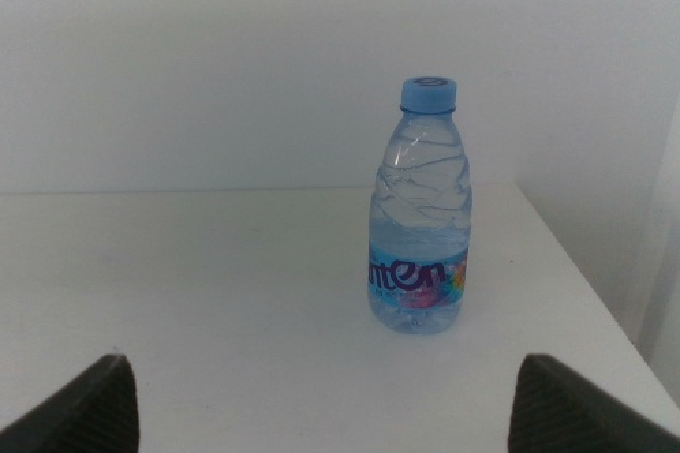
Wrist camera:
Input: What's the actual width across the bottle at (x=421, y=199)? A rough figure will do.
Output: 60 mm
Input: How long would the bottle at (x=421, y=199) be if I held it up to a ruler? A rough figure will do.
Output: 165 mm
Input: The bottle at (x=421, y=199) — depth? A rough figure will do.
Output: 368 mm
